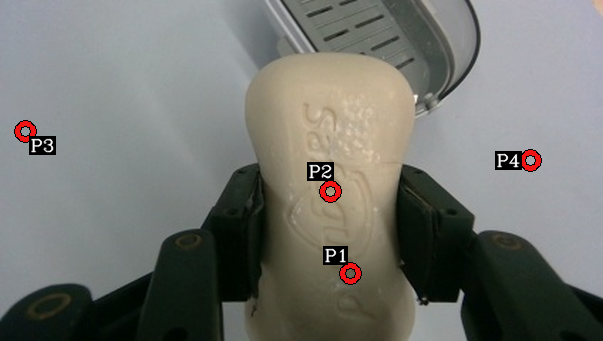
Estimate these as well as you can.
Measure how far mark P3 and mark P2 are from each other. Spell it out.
twenty centimetres
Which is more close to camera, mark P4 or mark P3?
mark P3
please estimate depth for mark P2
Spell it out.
seven centimetres
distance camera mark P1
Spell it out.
eight centimetres
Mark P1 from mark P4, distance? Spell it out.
twenty-one centimetres
